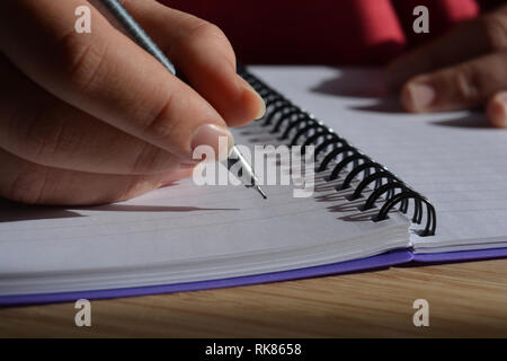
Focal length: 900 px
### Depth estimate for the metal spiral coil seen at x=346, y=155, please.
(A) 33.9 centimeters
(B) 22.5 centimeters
(A) 33.9 centimeters

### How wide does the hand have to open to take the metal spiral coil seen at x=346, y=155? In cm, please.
1.6 centimeters

